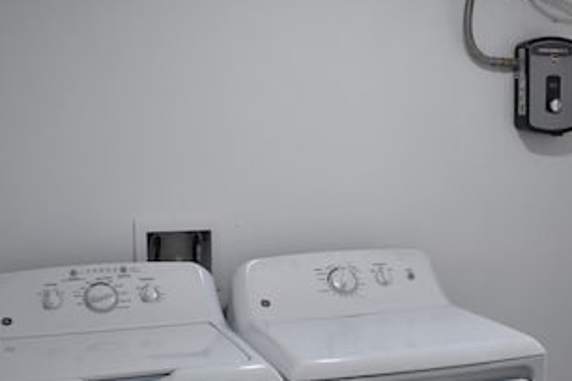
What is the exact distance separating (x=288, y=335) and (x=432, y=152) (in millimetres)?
868

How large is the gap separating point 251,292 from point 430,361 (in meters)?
0.59

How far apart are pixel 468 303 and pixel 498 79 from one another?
734 mm

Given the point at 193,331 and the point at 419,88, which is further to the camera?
the point at 419,88

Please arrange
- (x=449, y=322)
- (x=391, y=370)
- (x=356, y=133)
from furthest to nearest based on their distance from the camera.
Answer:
(x=356, y=133) → (x=449, y=322) → (x=391, y=370)

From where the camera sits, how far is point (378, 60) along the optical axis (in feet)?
8.20

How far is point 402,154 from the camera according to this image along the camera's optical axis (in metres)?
2.53

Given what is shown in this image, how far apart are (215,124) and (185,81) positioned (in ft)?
0.48

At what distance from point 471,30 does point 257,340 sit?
1223 millimetres

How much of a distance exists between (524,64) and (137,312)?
1.42 metres

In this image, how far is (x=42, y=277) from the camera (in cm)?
210

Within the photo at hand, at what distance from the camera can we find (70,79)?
2.27 m

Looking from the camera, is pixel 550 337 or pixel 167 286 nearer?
pixel 167 286

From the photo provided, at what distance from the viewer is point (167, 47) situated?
233 centimetres

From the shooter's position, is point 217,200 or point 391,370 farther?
point 217,200

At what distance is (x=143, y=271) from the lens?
7.10 feet

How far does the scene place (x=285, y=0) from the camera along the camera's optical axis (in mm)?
2416

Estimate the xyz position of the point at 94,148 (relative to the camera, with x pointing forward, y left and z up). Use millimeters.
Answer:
(2288, 526, 113)

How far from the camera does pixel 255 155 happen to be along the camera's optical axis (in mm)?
2405

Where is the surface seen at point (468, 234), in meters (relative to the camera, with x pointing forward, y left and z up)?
(2.60, -0.59, -0.14)

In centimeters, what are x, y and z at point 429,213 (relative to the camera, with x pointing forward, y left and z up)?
(256, -46, -8)

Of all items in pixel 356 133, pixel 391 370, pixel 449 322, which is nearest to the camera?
pixel 391 370

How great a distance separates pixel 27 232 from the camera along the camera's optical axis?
225 centimetres
